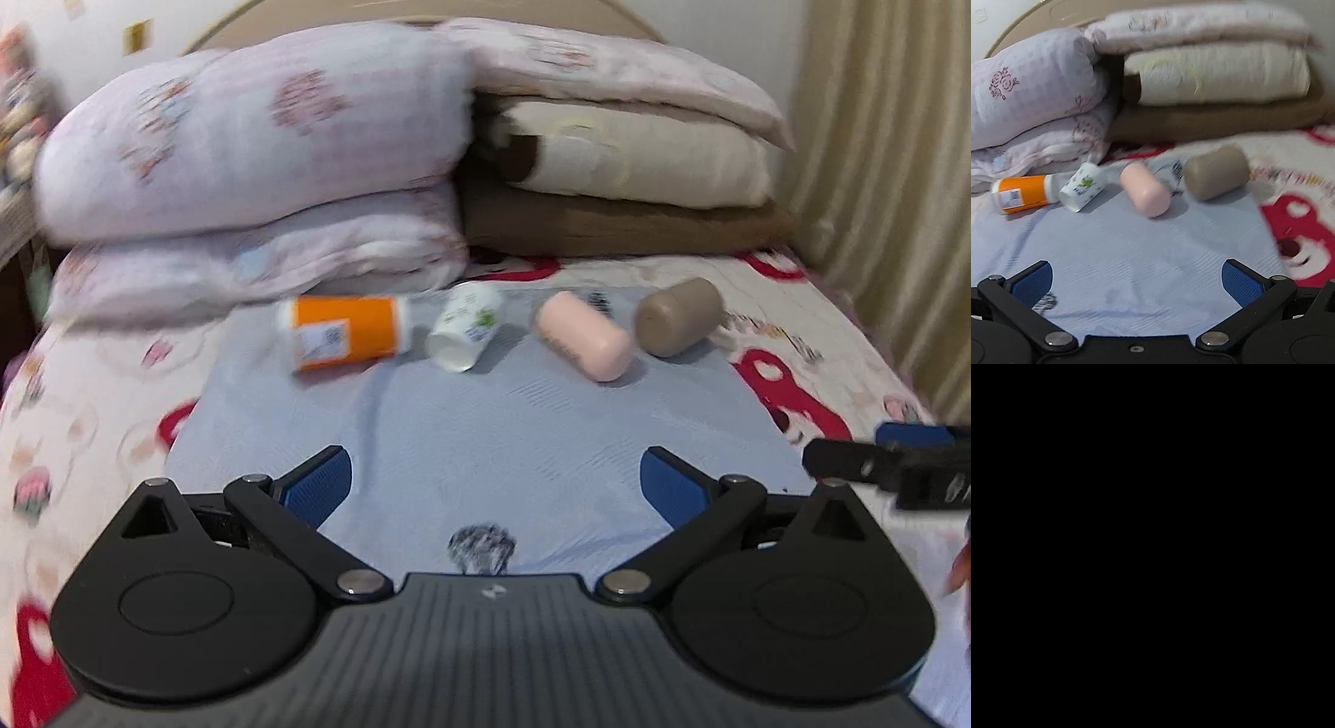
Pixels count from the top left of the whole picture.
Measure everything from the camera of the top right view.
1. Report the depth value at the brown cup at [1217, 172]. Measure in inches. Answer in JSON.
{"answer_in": 16.6}
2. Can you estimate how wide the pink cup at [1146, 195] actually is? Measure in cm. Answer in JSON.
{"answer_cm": 5.8}
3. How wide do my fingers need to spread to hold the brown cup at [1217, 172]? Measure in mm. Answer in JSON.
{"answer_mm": 76}
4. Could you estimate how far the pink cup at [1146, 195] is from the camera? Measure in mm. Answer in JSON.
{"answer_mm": 428}
